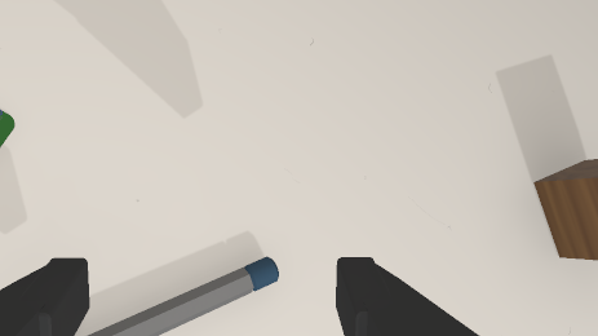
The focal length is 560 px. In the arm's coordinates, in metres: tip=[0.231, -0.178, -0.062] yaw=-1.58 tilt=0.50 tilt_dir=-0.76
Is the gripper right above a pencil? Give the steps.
Pencil: pixel (162, 318)
Spot straight below the gripper: (184, 273)
Offset right in the picture ≈ -0.009 m
Offset up in the picture ≈ -0.012 m
Picture right, in the arm's axes = (cos(yaw), sin(yaw)) = (cos(-1.58), sin(-1.58)) = (-0.009, -1.000)
Picture up, in the arm's axes = (-sin(yaw), cos(yaw)) = (1.000, -0.009)
Move = offset right · picture right + offset up · picture up = -0.009 · (-0.009, -1.000) + (-0.012) · (1.000, -0.009) = (-0.012, 0.009) m
Goal = tip + move = (0.231, -0.178) + (-0.012, 0.009) = (0.219, -0.169) m
Distance to move = √((-0.012)² + 0.009²) = 0.015 m
Lined up (within 0.02 m)? 0.015 < 0.02, so yes
